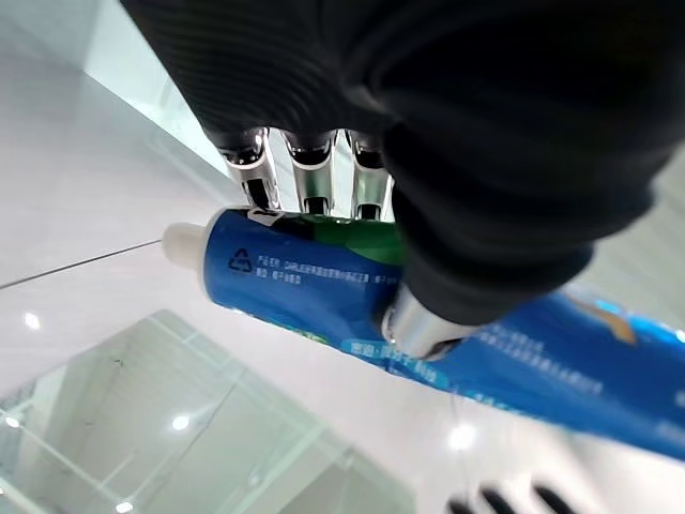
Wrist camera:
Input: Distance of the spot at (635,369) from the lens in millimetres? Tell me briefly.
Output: Approximately 95 mm.
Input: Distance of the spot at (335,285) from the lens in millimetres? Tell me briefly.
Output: Approximately 117 mm.
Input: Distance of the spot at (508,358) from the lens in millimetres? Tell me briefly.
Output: Approximately 105 mm.
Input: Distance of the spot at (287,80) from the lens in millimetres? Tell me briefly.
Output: Approximately 68 mm.
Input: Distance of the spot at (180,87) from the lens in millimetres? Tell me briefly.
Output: Approximately 80 mm.
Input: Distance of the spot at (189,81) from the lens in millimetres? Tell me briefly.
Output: Approximately 75 mm.
